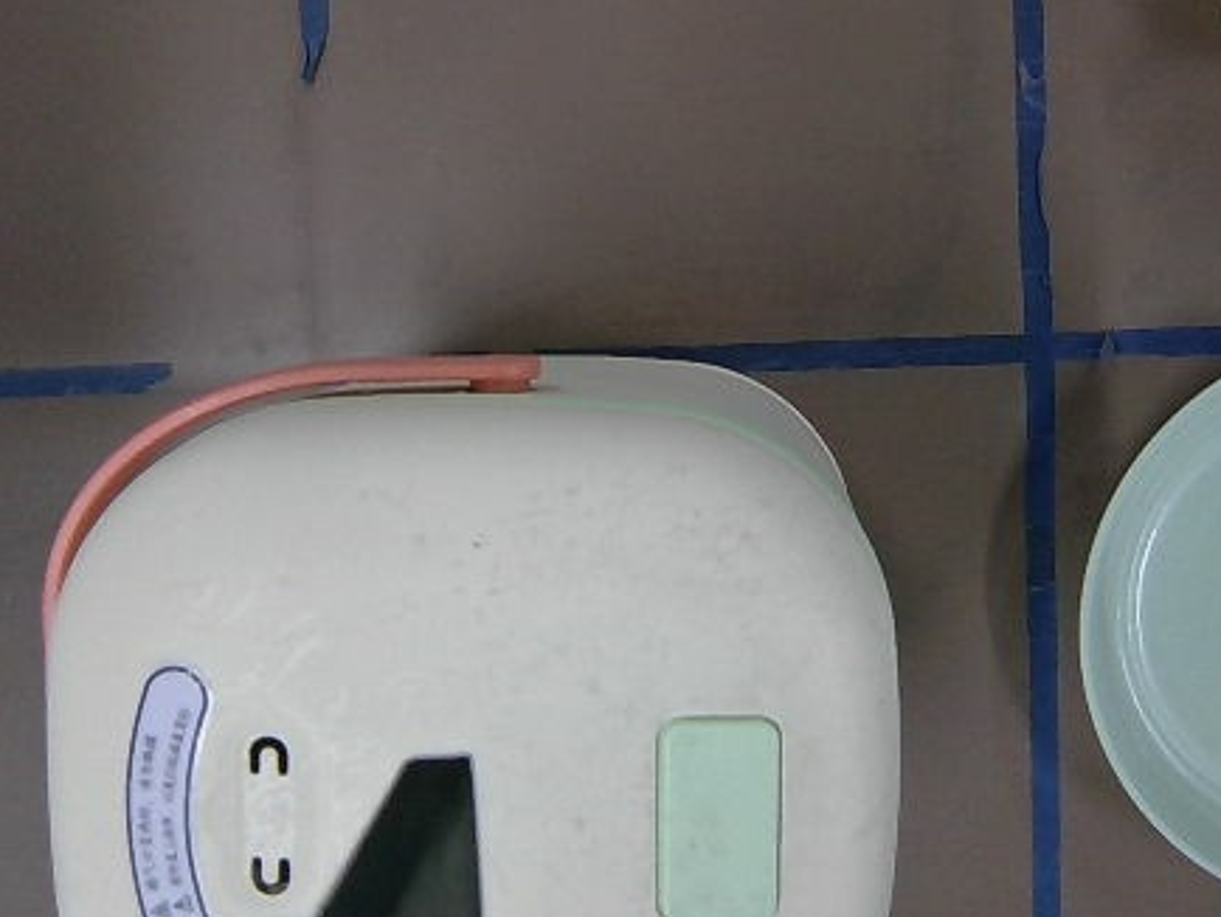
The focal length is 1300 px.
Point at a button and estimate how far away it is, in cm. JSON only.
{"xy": [716, 760], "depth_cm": 27.3}
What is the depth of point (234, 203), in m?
0.451
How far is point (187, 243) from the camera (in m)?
0.452
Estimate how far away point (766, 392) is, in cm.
41.4
